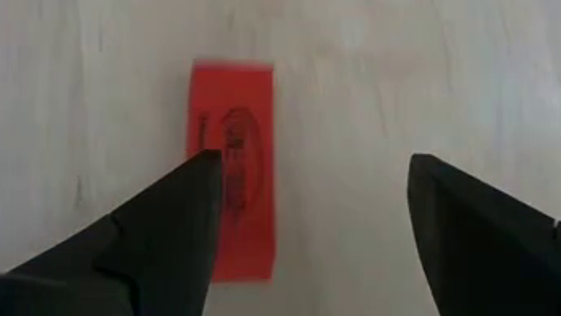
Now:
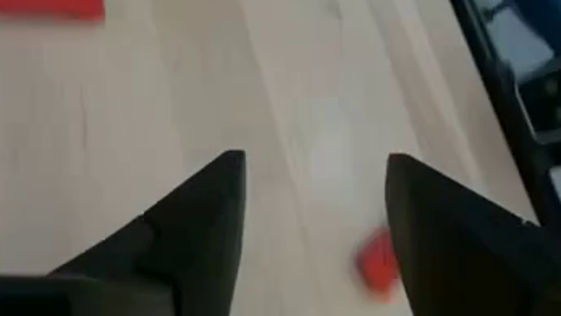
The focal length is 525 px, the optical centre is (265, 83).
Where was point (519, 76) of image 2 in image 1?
out of view
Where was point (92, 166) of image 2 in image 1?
out of view
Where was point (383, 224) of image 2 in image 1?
out of view
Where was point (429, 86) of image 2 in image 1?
out of view
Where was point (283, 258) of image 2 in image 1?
[517, 35]
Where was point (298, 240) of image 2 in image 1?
[536, 20]
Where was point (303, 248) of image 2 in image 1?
[543, 30]
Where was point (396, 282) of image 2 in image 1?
out of view
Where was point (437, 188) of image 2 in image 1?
on the gripper
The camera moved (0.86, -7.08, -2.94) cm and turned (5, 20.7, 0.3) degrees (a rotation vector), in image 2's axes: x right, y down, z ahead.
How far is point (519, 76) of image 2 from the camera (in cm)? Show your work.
Match in image 1: out of view, so can't triangulate
Estimated depth ~ 35.4 cm
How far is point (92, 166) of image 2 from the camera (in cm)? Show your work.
Match in image 1: out of view, so can't triangulate
Estimated depth ~ 18.2 cm
